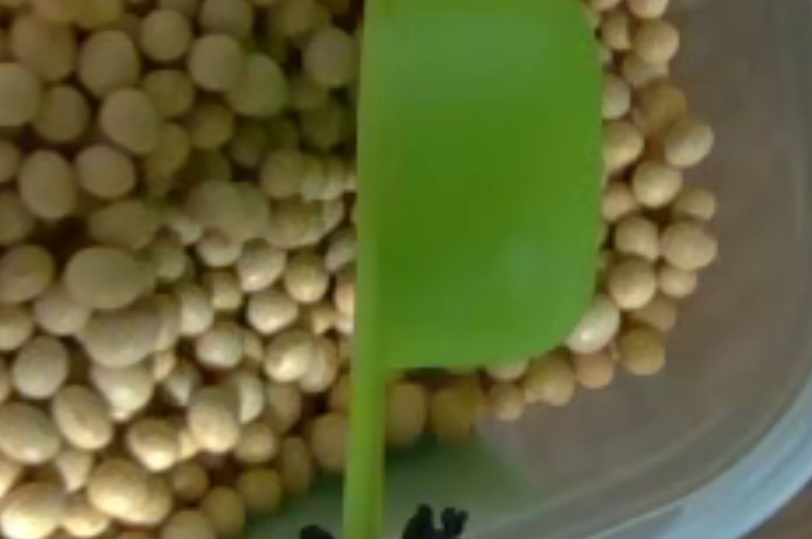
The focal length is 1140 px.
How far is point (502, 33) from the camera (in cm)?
10.9
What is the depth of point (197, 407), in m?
0.136
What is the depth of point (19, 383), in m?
0.128
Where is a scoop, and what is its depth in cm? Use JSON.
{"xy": [477, 71], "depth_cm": 10.9}
